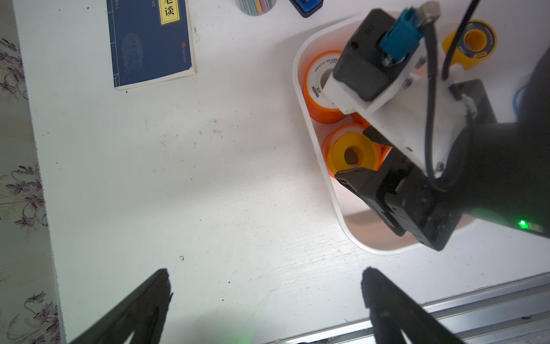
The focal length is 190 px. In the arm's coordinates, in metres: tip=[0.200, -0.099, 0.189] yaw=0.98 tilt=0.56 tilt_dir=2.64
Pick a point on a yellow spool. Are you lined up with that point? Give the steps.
Yellow spool: pixel (476, 47)
Spot straight below the gripper: (279, 219)
Gap right in the picture ≈ 0.263 m
Gap up in the picture ≈ 0.216 m
Picture right, in the arm's axes = (cos(yaw), sin(yaw)) = (cos(0.98), sin(0.98)) = (0.557, 0.830)
Picture up, in the arm's axes = (-sin(yaw), cos(yaw)) = (-0.830, 0.557)
Move = gap right × picture right + gap up × picture up = 0.263 × (0.557, 0.830) + 0.216 × (-0.830, 0.557) = (-0.033, 0.339) m
Goal = tip + move = (0.200, -0.099) + (-0.033, 0.339) = (0.167, 0.240) m
Length of the move = √((-0.033)² + 0.339²) = 0.341 m
Lined up (within 0.02 m)? 0.341 ≥ 0.02, so no
